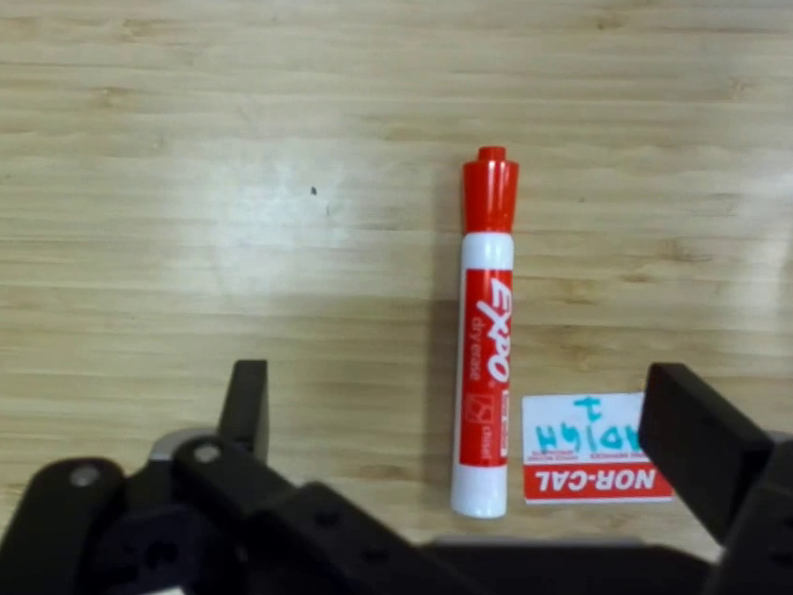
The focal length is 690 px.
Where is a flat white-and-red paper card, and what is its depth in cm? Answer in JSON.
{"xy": [590, 451], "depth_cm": 23.9}
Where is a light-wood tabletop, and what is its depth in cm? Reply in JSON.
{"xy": [8, 290], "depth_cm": 24.4}
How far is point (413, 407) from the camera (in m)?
0.241
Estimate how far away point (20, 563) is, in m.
0.089
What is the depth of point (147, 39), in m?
0.239
